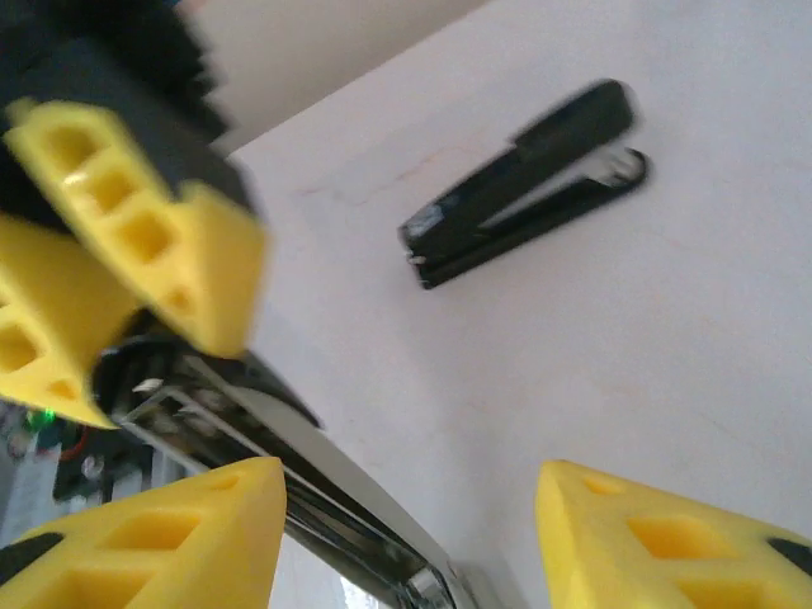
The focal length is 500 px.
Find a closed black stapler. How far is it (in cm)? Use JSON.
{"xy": [527, 178], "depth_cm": 27.3}
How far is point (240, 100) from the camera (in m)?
0.570
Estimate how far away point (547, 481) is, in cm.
8.6
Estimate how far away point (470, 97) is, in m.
0.418
